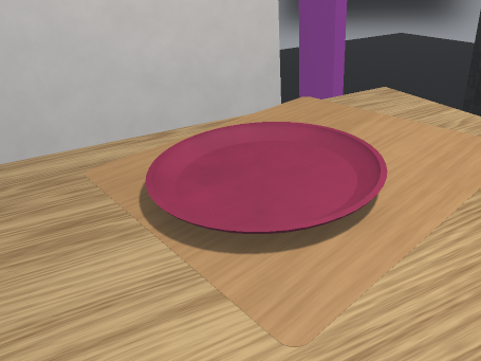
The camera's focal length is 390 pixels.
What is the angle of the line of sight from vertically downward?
62°

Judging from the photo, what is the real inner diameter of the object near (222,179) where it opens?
18.3 cm

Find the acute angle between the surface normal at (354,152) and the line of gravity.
33°

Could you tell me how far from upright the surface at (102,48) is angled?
0°

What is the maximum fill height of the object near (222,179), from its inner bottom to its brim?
1.2 cm

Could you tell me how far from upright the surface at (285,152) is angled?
90°

